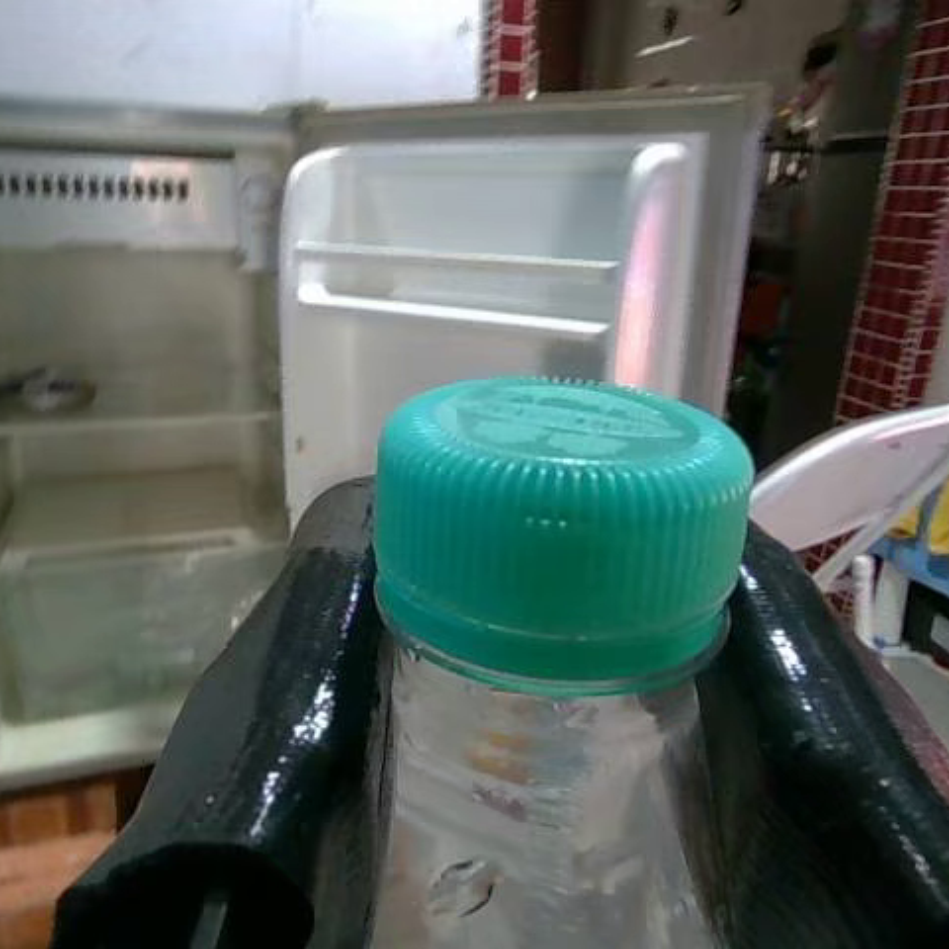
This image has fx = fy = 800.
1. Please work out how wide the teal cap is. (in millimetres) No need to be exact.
31 mm
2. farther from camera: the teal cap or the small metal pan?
the small metal pan
